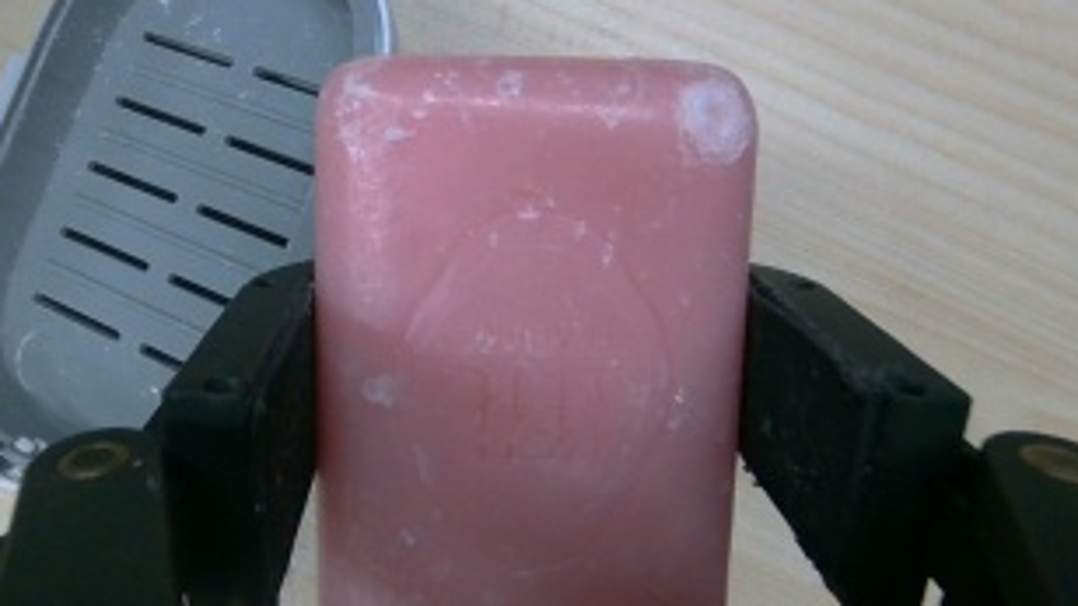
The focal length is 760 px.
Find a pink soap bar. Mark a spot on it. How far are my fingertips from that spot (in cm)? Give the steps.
Where the fingertips would meet: at (517, 313), depth: about 11.2 cm
Pink soap bar: at (533, 190), depth: about 8.3 cm
Forward = object depth - fingertip depth = 8.3 - 11.2 = -2.9 cm
Right of the fingertips: about -0.1 cm
Down from the fingertips: about -1.5 cm
Distance = sqrt(forward^2 + right^2 + down^2) = sqrt((-2.9)^2 + (-0.1)^2 + (-1.5)^2) = 3.3 cm
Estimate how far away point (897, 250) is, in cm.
20.5
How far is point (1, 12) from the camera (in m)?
0.167
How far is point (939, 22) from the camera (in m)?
0.207
